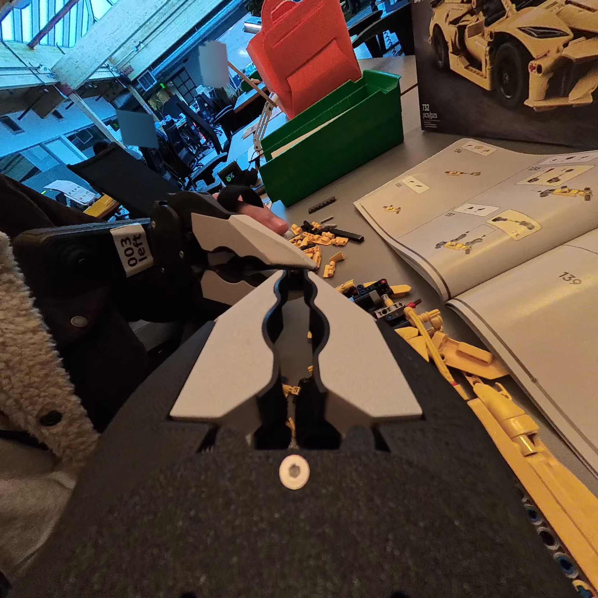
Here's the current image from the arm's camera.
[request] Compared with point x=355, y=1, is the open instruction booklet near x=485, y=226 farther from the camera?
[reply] nope
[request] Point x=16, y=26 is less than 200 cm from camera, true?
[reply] nope
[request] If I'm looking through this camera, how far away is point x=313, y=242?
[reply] approximately 42 cm
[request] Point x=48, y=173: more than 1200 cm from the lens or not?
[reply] nope
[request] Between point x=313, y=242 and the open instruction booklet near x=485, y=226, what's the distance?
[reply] approximately 24 cm
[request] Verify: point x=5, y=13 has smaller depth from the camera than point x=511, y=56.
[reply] nope
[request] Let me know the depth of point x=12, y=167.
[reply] approximately 471 cm
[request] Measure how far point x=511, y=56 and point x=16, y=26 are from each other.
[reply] approximately 738 cm
